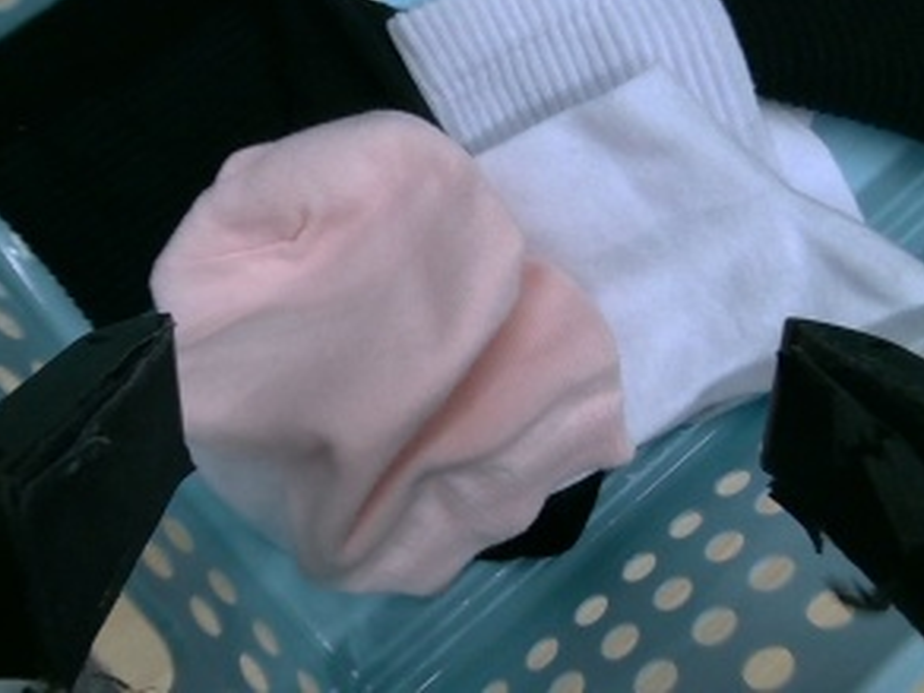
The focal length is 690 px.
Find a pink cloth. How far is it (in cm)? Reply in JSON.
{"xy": [422, 463], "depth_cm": 14.0}
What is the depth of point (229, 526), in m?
0.169
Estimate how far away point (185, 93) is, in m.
0.169
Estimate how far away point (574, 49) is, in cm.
16.2
